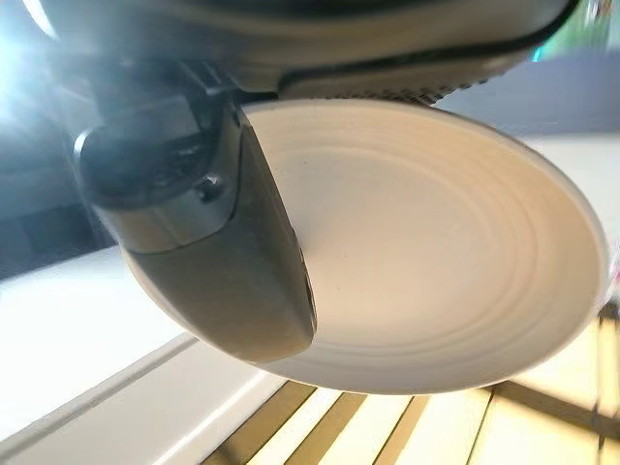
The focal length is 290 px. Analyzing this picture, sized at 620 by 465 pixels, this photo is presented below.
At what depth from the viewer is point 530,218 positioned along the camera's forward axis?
8.8cm

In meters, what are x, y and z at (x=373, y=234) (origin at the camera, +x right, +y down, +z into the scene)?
(0.025, -0.003, 0.115)

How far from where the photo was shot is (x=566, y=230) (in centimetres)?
8.4

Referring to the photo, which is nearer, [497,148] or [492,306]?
[497,148]

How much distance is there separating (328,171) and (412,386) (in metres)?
0.139

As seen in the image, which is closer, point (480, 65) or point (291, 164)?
point (480, 65)

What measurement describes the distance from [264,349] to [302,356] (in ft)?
0.337

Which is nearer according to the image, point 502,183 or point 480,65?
point 480,65

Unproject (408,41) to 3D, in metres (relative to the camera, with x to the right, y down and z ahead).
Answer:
(0.014, -0.029, 0.043)

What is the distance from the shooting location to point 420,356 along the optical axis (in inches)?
6.16

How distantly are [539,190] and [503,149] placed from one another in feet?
0.062

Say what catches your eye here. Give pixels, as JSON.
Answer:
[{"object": "plate", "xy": [426, 252]}]

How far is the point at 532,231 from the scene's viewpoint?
92 millimetres

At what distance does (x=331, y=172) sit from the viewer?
4.05 inches

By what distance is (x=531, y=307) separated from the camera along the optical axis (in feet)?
0.369

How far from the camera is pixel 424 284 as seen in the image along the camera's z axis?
0.414 feet

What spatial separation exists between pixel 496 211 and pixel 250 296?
0.080 m

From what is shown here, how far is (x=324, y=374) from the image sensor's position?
0.593ft
